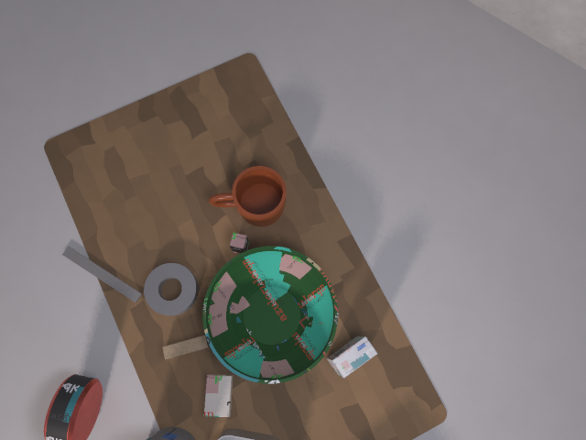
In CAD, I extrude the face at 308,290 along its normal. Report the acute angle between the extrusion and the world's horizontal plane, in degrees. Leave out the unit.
37
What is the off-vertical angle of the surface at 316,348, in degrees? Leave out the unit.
26
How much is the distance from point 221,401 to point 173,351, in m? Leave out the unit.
0.089
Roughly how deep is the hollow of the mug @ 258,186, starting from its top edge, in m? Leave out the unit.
0.057
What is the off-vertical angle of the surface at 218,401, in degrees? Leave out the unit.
90
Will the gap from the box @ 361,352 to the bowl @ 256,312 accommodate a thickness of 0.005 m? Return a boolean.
true
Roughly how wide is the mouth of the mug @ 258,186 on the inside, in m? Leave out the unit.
0.063
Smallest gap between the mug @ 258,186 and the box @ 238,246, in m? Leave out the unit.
0.023
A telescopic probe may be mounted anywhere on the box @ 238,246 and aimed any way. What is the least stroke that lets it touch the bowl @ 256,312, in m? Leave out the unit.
0.013
